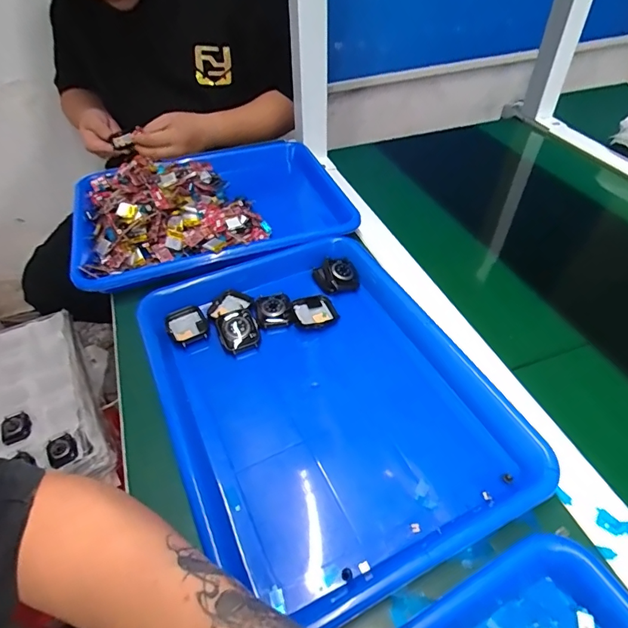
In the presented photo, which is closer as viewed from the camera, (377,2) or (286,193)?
(286,193)

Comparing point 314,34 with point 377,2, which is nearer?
point 314,34

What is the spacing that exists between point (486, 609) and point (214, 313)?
32.8 centimetres

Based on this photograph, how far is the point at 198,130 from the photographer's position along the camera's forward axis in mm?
750

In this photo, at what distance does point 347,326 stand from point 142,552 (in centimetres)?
26.6

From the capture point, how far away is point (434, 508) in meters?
0.314

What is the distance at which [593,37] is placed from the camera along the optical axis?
51.34 inches

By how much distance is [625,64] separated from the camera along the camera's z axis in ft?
4.734

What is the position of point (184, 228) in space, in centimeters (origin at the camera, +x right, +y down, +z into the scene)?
(-15.0, -9.8, 50.5)

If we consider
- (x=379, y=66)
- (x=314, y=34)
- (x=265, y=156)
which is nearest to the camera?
(x=314, y=34)

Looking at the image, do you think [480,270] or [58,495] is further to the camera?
[480,270]

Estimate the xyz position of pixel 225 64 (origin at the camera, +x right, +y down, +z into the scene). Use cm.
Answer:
(-15.8, -44.8, 78.4)

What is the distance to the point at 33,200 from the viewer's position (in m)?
1.167

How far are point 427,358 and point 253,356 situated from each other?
0.167m

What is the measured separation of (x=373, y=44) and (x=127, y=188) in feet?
3.107

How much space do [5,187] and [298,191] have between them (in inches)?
37.57

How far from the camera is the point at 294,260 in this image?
0.490 m

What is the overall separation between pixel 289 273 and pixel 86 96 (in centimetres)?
70.2

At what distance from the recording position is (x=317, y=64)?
1.963 ft

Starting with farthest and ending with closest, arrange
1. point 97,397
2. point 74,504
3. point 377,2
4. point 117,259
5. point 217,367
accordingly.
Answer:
point 377,2 → point 97,397 → point 117,259 → point 217,367 → point 74,504

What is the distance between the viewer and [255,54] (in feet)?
2.797

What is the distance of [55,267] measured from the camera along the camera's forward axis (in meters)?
0.882

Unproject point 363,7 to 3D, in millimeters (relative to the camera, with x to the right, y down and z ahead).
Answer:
(119, -733, 1043)
